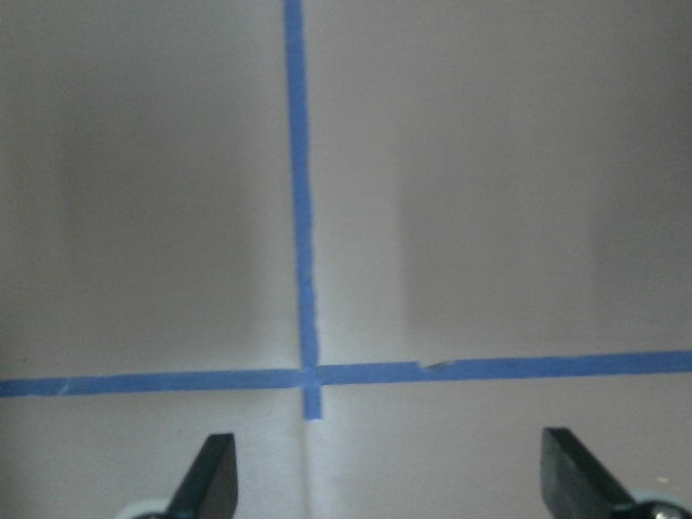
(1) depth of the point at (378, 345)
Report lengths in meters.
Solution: 0.249m or so.
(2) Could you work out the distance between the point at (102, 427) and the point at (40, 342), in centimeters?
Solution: About 5.9cm.
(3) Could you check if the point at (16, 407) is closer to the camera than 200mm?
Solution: no
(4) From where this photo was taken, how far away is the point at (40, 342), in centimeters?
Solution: Maybe 27.8cm.
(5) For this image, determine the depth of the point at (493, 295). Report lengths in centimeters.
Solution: Roughly 23.9cm.
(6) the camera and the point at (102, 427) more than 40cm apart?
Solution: no
